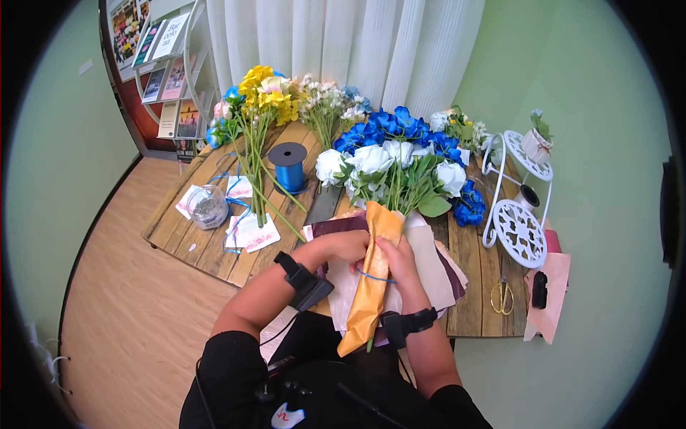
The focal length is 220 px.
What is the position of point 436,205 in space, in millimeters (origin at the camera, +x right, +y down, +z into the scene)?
(214, -17, 468)

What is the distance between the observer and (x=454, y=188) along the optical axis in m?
0.438

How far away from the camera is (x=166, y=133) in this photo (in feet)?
3.057

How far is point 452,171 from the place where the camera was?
0.434m

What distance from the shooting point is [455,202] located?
1.723ft

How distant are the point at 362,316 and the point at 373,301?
32 mm

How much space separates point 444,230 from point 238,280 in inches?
19.00

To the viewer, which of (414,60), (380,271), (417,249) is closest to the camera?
(380,271)

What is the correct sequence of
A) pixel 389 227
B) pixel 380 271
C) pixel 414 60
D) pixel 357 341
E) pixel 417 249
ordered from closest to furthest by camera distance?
1. pixel 357 341
2. pixel 380 271
3. pixel 389 227
4. pixel 417 249
5. pixel 414 60

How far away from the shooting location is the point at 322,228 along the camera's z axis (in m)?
0.452

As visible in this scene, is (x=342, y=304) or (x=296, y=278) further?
(x=342, y=304)

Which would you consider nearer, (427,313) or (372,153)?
(427,313)

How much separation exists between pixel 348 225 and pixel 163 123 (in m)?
1.304

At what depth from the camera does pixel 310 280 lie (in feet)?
1.095

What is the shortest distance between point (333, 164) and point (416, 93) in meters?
0.561

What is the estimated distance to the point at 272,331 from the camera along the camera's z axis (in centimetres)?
92.8

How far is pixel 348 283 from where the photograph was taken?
1.303 feet

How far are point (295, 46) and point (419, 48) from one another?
48.1 cm

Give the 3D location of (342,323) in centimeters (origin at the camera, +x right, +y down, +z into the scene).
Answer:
(0.0, 19.8, 35.8)

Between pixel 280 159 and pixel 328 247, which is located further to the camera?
pixel 280 159

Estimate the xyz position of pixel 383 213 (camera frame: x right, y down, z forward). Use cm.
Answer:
(7.8, 0.2, 41.4)

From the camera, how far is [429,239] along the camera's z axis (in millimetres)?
470

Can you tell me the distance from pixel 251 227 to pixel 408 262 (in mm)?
338
